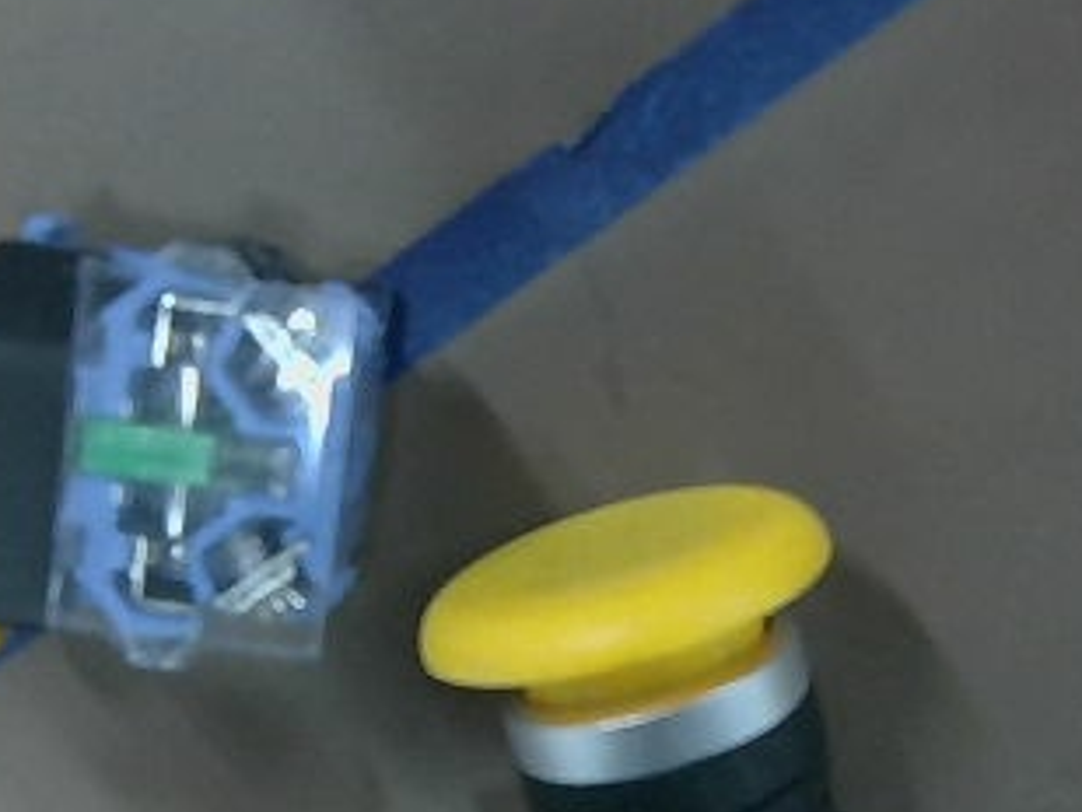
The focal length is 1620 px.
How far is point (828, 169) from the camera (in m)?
0.166
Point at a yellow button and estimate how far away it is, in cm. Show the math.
Location: (635, 600)
Edges: (421, 656), (832, 553)
Span in pixels = √((832 - 421)² + (656 - 553)²) = 424 px
Real span ≈ 3.8 cm
Depth = focal length × real span / span in pixels = 1620 × 3.8 / 424 = 14.5 cm
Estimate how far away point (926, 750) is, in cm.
17.6
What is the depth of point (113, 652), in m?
0.171
